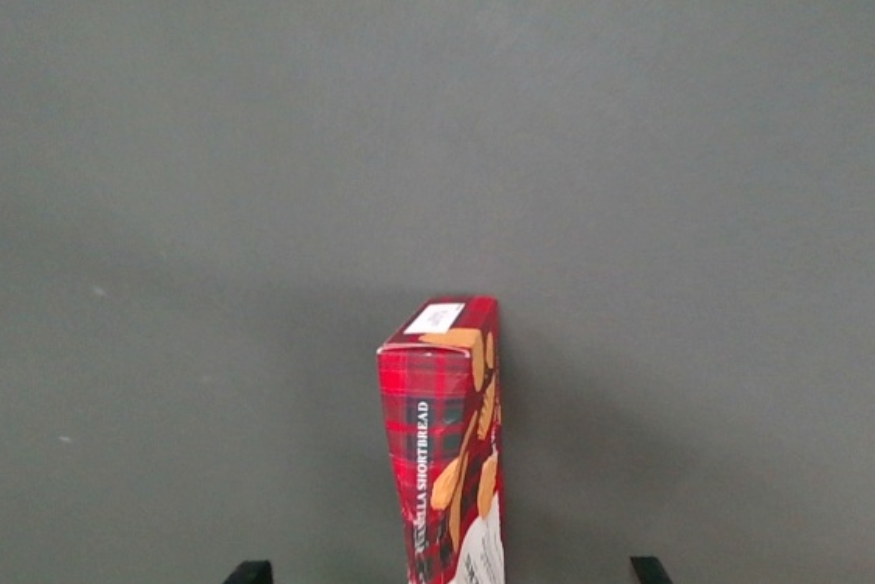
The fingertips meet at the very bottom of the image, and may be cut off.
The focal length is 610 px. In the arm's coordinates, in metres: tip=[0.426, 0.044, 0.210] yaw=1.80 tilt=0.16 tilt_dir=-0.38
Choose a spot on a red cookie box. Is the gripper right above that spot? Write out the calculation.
Red cookie box: at (448, 456)
Going straight down, the gripper lands at: (495, 372)
Gap right in the picture ≈ -0.017 m
Gap up in the picture ≈ -0.022 m
Picture right, in the arm's axes = (cos(yaw), sin(yaw)) = (cos(1.80), sin(1.80)) = (-0.227, 0.974)
Picture up, in the arm's axes = (-sin(yaw), cos(yaw)) = (-0.974, -0.227)
Move = gap right × picture right + gap up × picture up = -0.017 × (-0.227, 0.974) + (-0.022) × (-0.974, -0.227) = (0.025, -0.012) m
New position = tip + move = (0.426, 0.044) + (0.025, -0.012) = (0.451, 0.032) m
Length of the move = √(0.025² + (-0.012)²) = 0.028 m
Lined up (within 0.02 m)? 0.028 ≥ 0.02, so no
